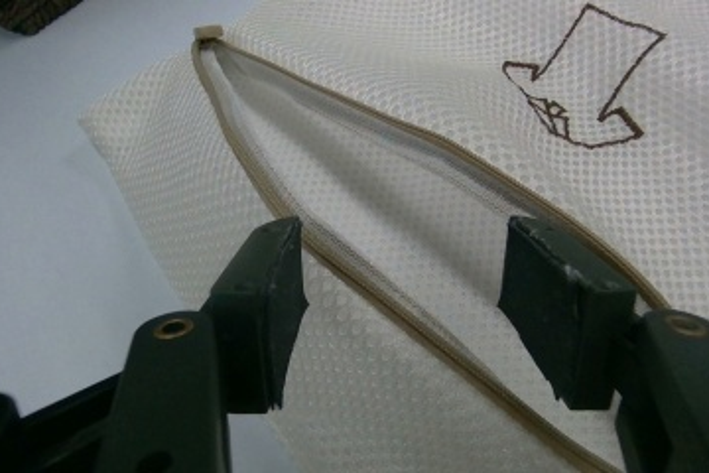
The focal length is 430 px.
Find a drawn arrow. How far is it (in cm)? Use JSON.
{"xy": [572, 87], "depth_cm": 17.5}
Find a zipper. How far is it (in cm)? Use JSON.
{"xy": [274, 196], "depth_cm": 13.4}
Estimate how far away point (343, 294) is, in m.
0.117
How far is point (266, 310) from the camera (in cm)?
7.1
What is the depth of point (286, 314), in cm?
8.5
